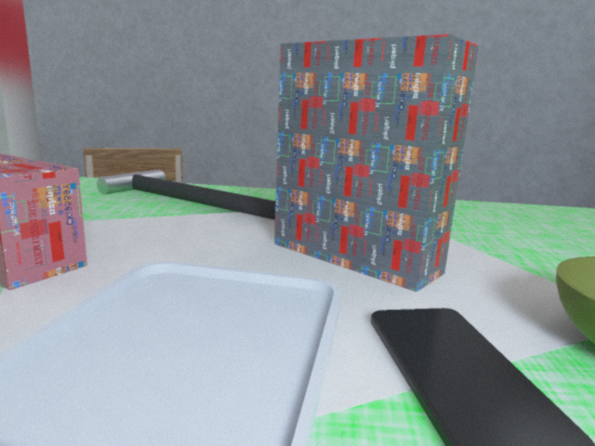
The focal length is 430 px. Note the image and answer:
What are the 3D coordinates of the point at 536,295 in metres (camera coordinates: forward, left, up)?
(0.372, -0.211, -0.063)

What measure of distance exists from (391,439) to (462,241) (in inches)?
14.16

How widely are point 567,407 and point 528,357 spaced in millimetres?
48

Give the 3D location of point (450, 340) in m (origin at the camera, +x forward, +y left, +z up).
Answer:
(0.277, -0.099, -0.076)

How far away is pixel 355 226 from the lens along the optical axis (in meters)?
0.40

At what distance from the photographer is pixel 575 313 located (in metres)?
0.27

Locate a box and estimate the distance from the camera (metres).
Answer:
(5, 216), 0.327 metres

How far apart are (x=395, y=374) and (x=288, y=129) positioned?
0.26 metres

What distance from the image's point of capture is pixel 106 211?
576 mm

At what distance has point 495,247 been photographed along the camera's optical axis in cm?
49.8

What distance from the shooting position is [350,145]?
38.5 cm

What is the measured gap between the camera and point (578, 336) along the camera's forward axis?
30.4 centimetres

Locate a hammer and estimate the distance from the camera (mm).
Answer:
(186, 192), 631 mm

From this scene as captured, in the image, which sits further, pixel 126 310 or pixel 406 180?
pixel 406 180

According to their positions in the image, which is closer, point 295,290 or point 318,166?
point 295,290

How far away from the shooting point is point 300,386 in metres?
0.23

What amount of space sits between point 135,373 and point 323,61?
0.970 ft

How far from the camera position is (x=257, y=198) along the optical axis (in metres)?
0.57
